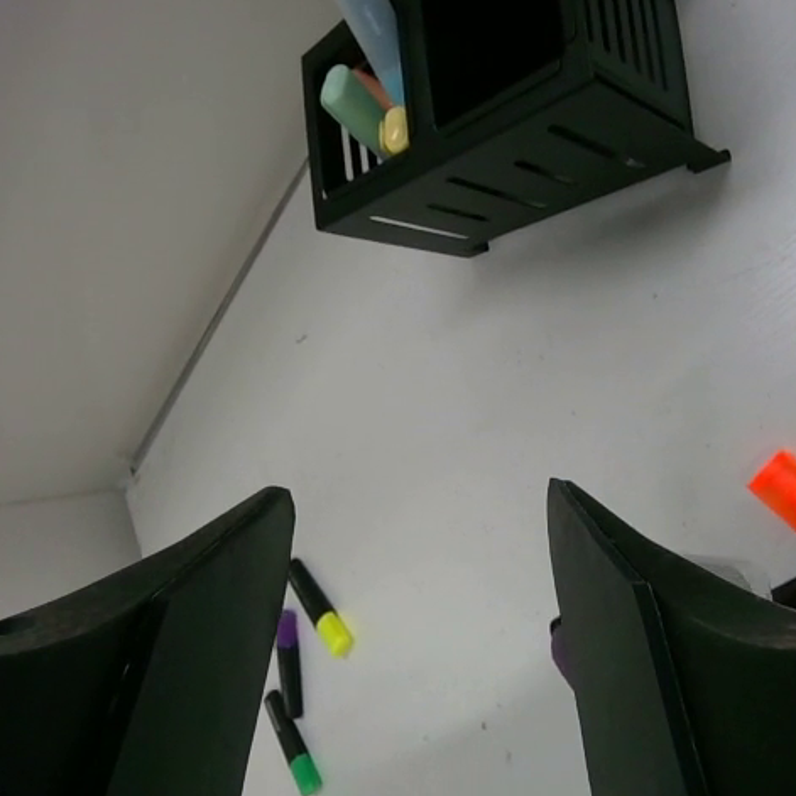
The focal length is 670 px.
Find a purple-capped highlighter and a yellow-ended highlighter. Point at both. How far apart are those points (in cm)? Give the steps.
Purple-capped highlighter: pixel (298, 688), depth ≈ 65.1 cm
Yellow-ended highlighter: pixel (321, 612), depth ≈ 60.3 cm
Offset across the image ≈ 9.5 cm
Depth offset = 65.1 − 60.3 = 4.8 cm
Total distance = √(offset across the image² + depth offset²) = √(9.5² + 4.8²) = 10.6 cm
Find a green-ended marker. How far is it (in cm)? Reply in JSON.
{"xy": [306, 776], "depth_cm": 63.1}
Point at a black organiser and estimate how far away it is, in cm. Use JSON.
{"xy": [546, 105], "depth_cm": 26.6}
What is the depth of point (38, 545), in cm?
93.2
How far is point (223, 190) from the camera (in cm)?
63.2
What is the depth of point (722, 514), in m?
0.351
